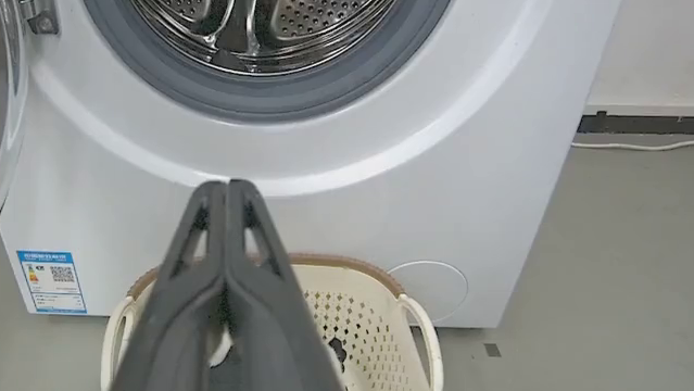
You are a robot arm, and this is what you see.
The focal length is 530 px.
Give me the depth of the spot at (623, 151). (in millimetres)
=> Around 1159mm.
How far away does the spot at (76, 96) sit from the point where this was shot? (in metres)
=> 0.479m, roughly.
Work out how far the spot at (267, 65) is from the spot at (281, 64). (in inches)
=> About 0.6in, straight-line.
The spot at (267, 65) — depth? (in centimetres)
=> Close to 52.3cm.
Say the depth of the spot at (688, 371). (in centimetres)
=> The spot at (688, 371) sits about 73.9cm away.
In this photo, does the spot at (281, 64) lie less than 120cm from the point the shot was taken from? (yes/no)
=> Yes
